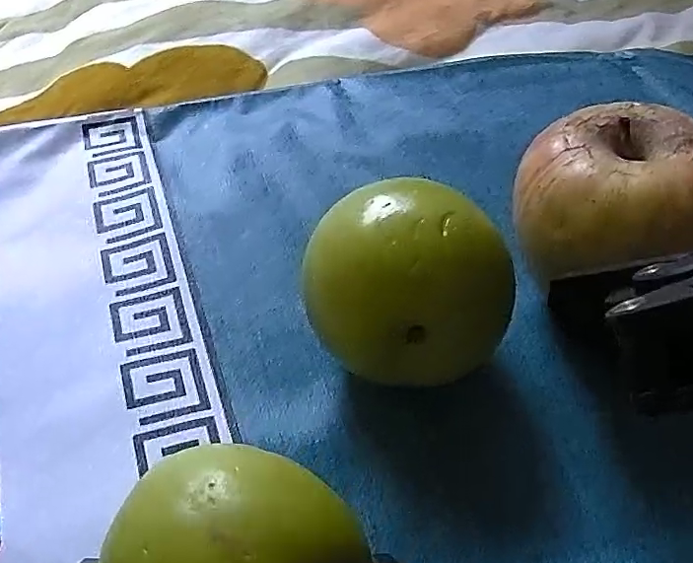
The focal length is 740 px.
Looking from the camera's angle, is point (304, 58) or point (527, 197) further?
point (304, 58)

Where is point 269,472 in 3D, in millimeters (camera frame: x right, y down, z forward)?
(-13, 33, 123)

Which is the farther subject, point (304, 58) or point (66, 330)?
point (304, 58)

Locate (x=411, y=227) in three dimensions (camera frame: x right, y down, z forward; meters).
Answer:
(0.016, -0.013, 0.179)

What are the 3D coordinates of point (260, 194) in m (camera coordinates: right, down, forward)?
(-0.030, -0.031, 0.258)

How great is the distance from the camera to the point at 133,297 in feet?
0.730

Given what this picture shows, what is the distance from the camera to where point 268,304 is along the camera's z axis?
222 mm

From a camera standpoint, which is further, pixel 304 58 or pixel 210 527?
pixel 304 58

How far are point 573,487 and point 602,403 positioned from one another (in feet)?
0.101

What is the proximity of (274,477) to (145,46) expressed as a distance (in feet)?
2.178

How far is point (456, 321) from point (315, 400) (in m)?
0.046

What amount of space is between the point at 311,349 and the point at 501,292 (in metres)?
0.059

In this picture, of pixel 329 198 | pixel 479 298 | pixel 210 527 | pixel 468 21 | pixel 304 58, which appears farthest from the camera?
pixel 468 21

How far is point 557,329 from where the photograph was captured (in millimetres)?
222

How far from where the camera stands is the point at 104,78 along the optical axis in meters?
0.661

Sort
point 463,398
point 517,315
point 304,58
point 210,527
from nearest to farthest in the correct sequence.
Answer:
point 210,527, point 463,398, point 517,315, point 304,58

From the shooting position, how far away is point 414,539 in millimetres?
172

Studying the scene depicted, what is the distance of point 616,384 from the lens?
8.23 inches

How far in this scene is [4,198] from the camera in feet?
0.832

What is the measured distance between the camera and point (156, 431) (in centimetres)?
18.8

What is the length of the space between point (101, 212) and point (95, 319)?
0.168ft

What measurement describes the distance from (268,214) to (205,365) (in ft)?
0.219

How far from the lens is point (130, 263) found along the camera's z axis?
233mm
